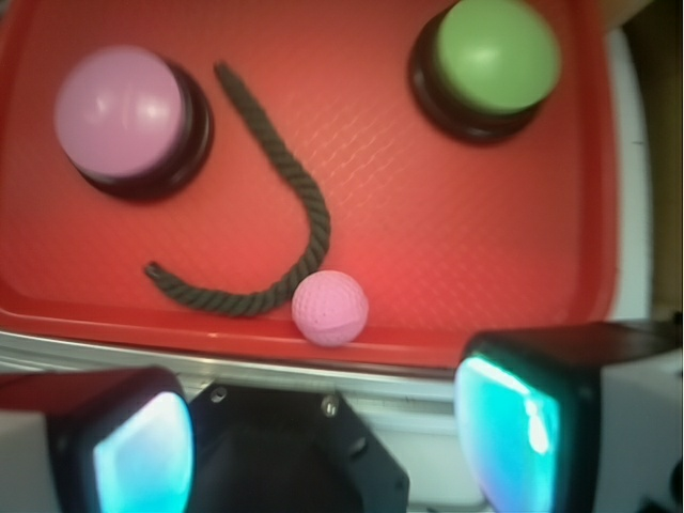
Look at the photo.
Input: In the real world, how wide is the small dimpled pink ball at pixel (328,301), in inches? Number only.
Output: 1.6
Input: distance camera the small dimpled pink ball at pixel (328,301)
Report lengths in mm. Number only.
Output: 183
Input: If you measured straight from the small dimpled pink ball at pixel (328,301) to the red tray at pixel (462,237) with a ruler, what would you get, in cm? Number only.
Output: 9.5
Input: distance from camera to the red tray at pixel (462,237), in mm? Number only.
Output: 215
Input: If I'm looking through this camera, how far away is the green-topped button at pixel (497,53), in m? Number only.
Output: 0.183
